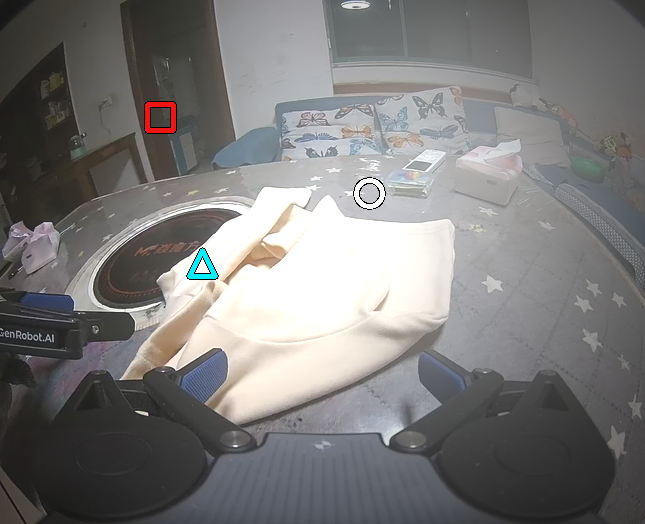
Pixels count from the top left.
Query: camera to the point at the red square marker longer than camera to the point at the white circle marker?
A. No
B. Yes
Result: B
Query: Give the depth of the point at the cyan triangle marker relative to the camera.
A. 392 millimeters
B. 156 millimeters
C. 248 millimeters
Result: C
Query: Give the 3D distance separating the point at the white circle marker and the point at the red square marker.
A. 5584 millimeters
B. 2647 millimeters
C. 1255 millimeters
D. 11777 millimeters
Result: B
